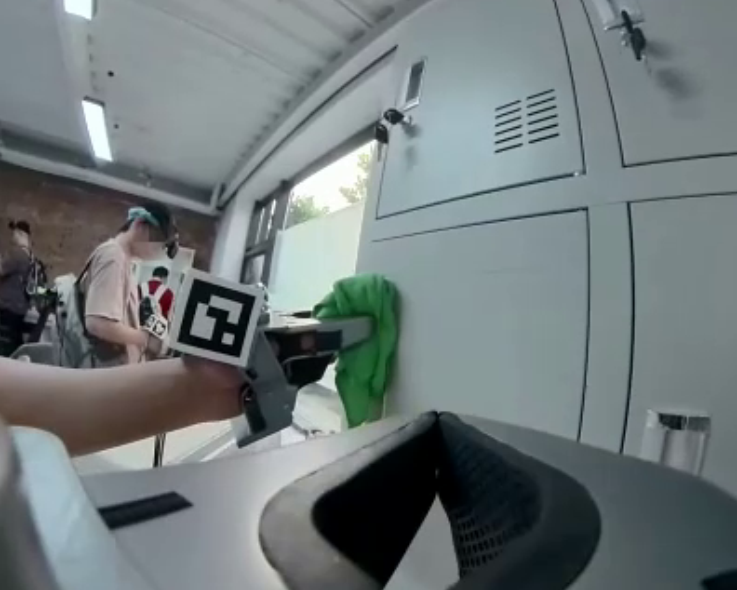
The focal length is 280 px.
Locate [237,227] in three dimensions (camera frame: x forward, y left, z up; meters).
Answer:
(3.324, 1.585, 0.770)

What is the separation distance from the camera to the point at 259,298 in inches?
9.13

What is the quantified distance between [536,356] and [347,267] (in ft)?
5.410

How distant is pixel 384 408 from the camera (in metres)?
0.322

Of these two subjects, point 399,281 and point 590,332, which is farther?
point 399,281

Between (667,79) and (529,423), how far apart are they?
0.317m

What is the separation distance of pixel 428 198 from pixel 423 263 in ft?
0.255

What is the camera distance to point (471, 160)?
10.37 inches

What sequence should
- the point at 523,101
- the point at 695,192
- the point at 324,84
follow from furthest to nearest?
the point at 324,84
the point at 523,101
the point at 695,192

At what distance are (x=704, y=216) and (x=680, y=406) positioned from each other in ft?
0.433

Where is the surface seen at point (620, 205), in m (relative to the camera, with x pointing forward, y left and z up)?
(0.146, -0.181, 0.066)

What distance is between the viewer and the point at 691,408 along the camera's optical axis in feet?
0.319

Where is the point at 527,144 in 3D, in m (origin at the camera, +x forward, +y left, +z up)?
(0.213, -0.143, 0.144)

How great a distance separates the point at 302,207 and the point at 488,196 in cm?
253.3

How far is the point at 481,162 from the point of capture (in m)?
0.254

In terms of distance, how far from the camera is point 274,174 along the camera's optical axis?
2686 mm

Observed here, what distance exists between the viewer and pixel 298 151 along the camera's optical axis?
2237 mm

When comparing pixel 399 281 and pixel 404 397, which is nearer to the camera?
pixel 404 397

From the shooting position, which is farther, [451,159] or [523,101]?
[451,159]

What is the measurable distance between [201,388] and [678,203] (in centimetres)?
40.5

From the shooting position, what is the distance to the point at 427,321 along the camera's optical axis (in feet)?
0.937

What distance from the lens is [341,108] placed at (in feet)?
5.470

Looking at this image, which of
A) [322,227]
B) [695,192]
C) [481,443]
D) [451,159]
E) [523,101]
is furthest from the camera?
[322,227]
